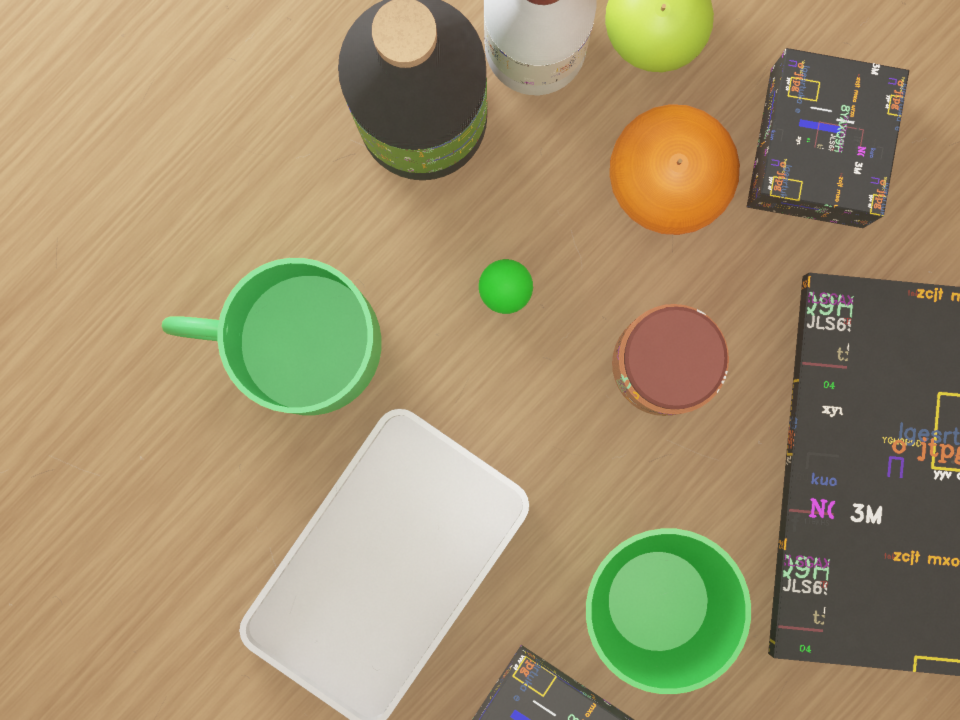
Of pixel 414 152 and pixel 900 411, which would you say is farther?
pixel 900 411

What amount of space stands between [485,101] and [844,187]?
8.12 inches

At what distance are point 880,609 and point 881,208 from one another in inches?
9.05

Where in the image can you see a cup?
[668, 611]

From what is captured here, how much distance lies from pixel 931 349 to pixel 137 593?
0.480 meters

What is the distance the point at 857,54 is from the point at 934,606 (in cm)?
32.5

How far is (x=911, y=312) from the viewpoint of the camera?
1.421 metres

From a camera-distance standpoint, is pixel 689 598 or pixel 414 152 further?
pixel 689 598

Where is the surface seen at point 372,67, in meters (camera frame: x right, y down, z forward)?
(-0.053, -0.145, 1.228)

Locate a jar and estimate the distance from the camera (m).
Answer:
[670,360], 1.348 m

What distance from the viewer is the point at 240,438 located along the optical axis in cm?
145.1

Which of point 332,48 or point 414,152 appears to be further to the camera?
point 332,48

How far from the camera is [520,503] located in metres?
1.446

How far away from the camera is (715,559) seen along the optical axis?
4.524 feet

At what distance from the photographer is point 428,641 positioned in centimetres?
144.4

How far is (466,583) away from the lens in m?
1.445

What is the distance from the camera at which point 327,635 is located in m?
1.444

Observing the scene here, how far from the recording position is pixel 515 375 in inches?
57.16

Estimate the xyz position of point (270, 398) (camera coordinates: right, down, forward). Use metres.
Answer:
(-0.122, 0.022, 1.445)
